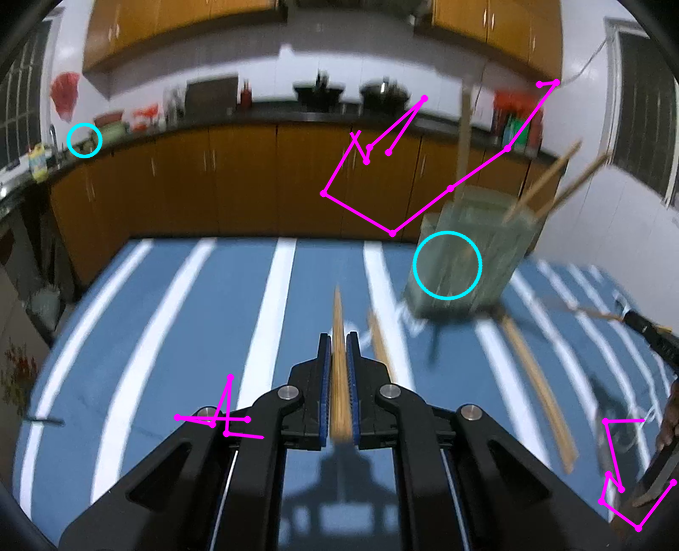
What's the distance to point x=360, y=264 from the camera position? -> 0.380 meters
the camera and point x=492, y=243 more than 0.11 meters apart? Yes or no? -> yes
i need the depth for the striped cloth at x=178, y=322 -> 0.259 meters
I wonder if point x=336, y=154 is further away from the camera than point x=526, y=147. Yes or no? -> no
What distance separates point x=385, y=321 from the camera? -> 0.296 meters
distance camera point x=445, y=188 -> 1.411 meters
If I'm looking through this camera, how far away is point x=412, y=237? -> 1.622 meters
